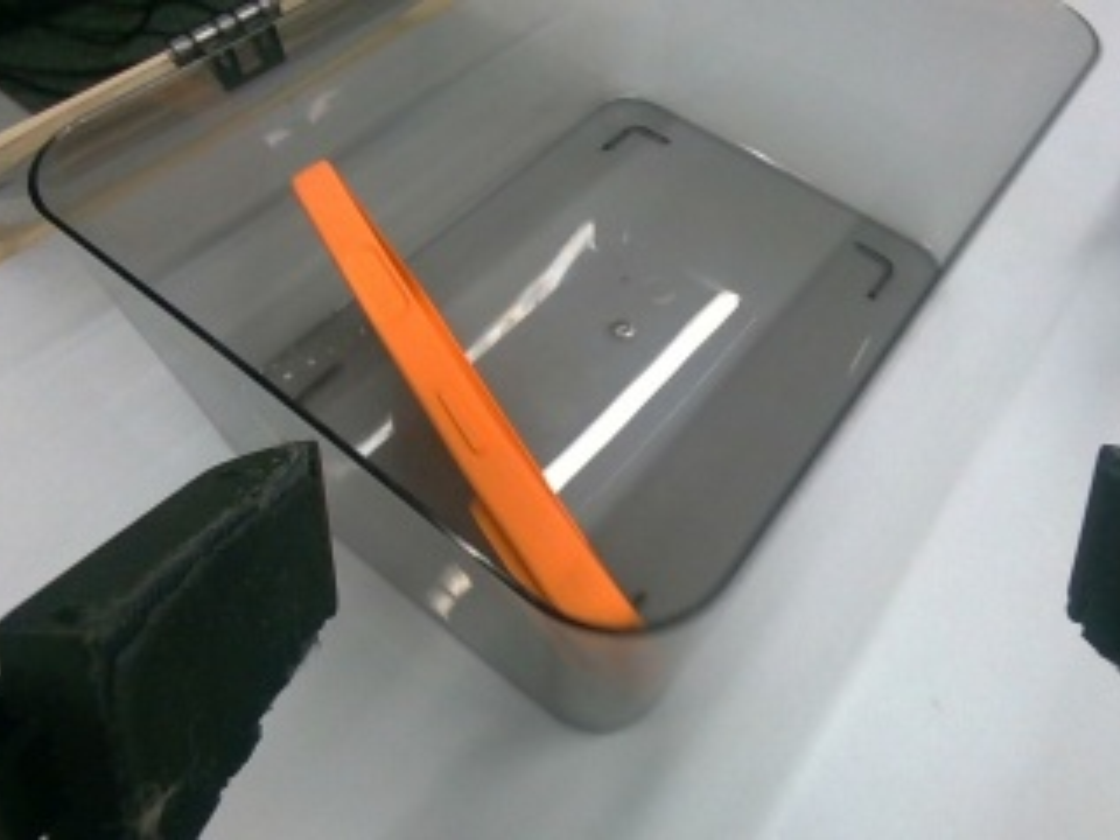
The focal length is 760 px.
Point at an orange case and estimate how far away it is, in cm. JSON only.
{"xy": [544, 547], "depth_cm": 14.7}
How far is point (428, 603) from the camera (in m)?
0.21
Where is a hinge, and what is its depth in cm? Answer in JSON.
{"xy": [232, 40], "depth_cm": 18.6}
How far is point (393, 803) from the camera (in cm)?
19.0
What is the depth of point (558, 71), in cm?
33.7
